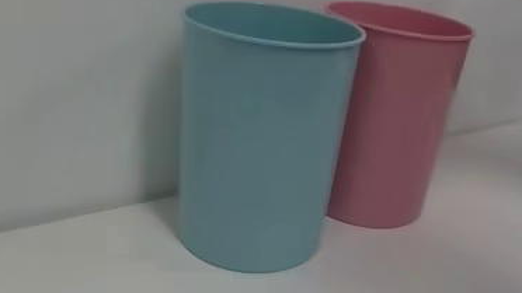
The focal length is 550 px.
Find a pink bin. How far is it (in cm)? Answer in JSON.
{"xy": [406, 82], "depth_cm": 53.9}
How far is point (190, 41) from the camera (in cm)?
44.8
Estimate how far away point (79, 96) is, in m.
0.518
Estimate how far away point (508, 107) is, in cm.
97.1
